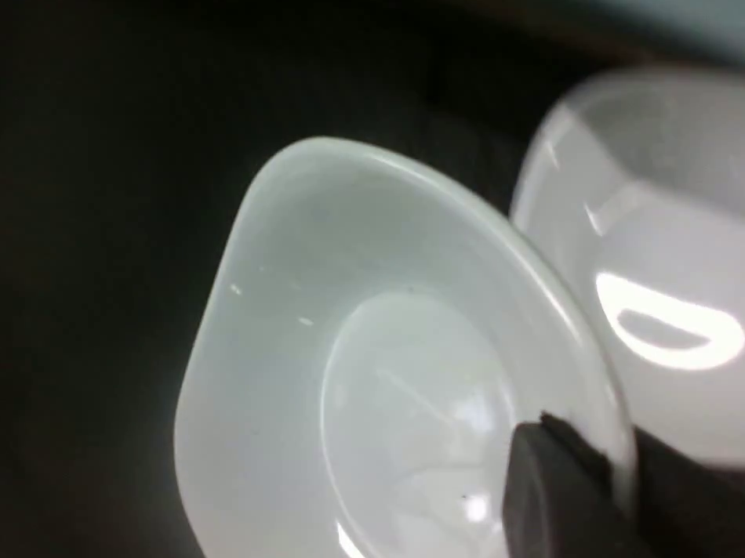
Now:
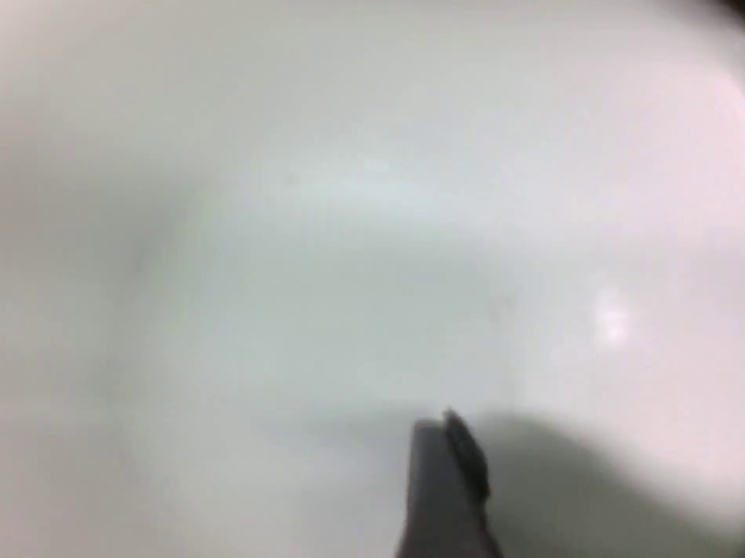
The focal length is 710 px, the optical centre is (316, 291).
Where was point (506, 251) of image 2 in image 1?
[649, 275]
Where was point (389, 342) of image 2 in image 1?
[589, 306]
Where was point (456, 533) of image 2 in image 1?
on the gripper
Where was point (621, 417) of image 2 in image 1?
[693, 352]
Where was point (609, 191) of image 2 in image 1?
[698, 255]
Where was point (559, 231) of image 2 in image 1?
[674, 269]
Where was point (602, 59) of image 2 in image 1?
[699, 201]
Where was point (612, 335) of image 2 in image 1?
[693, 317]
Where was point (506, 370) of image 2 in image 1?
[642, 326]
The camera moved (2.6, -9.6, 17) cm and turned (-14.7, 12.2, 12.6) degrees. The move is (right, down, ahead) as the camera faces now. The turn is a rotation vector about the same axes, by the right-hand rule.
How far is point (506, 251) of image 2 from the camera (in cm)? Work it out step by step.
Same point in image 1: (649, 275)
Lens distortion: small
Corrected for the turn = (649, 275) rotated by (14.7, -12.2, -12.6) degrees = (460, 40)
Shift in y = 40 - 251 = -211 px
Pixels from centre = 40 - 291 = -251 px
Depth = (focal length · move down - pixels from centre · move ahead) / shift = (710 · (-9.6) - (-251) · 17) / (-211) = (-6816 - (-4267)) / (-211) = -2549 / (-211) = 12.1 cm
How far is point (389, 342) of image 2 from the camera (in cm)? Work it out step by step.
Same point in image 1: (589, 306)
Lens distortion: small
Corrected for the turn = (589, 306) rotated by (14.7, -12.2, -12.6) degrees = (410, 83)
Shift in y = 83 - 342 = -259 px
Pixels from centre = 83 - 291 = -208 px
Depth = (focal length · move down - pixels from centre · move ahead) / shift = (710 · (-9.6) - (-208) · 17) / (-259) = (-6816 - (-3536)) / (-259) = -3280 / (-259) = 12.7 cm
